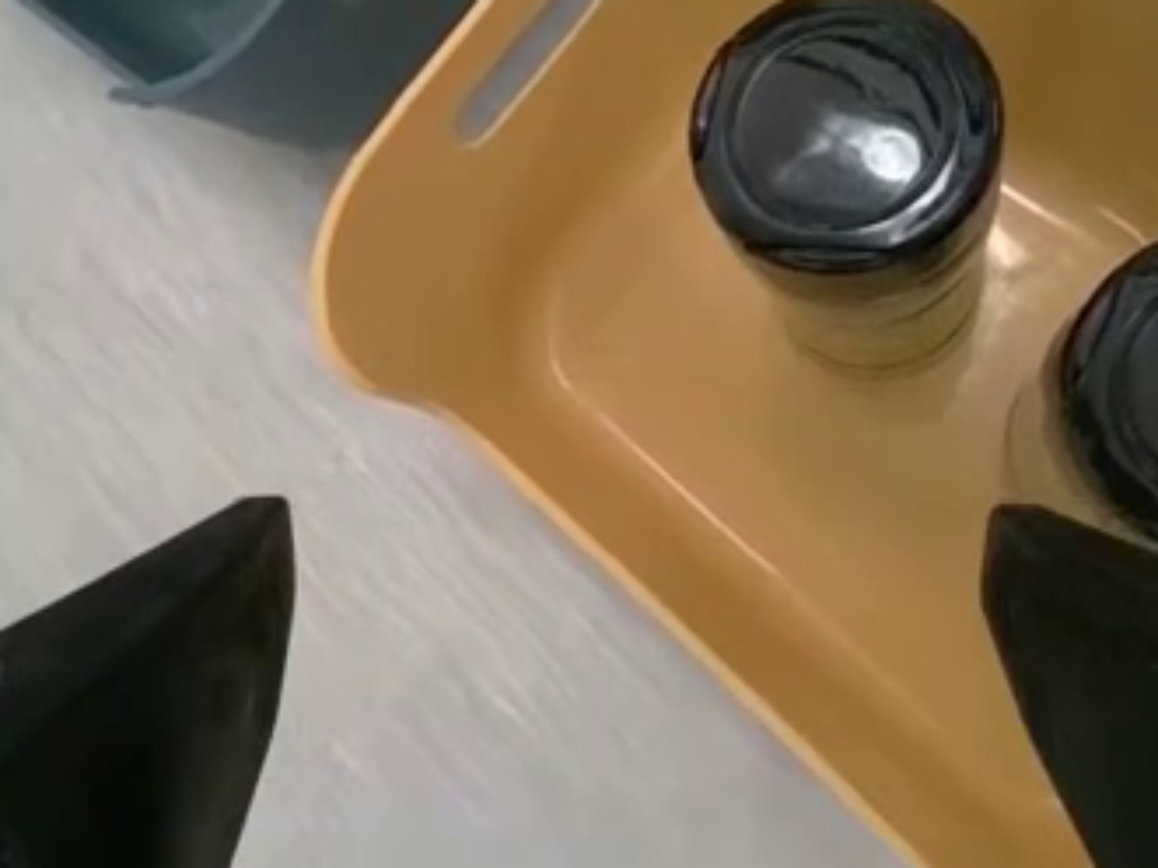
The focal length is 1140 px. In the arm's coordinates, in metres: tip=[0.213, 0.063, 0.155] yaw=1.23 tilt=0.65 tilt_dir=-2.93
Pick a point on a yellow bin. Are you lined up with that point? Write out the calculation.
Yellow bin: pixel (561, 316)
Where the gripper would land if lowered straight down: (839, 553)
Error right in the picture ≈ -0.061 m
Error up in the picture ≈ 0.056 m
Picture right, in the arm's axes = (cos(yaw), sin(yaw)) = (cos(1.23), sin(1.23)) = (0.334, 0.942)
Picture up, in the arm's axes = (-sin(yaw), cos(yaw)) = (-0.942, 0.334)
Move = error right · picture right + error up · picture up = -0.061 · (0.334, 0.942) + 0.056 · (-0.942, 0.334) = (-0.073, -0.039) m
New position = tip + move = (0.213, 0.063) + (-0.073, -0.039) = (0.140, 0.024) m
Distance to move = √((-0.073)² + (-0.039)²) = 0.083 m
Lined up (within 0.02 m)? 0.083 ≥ 0.02, so no
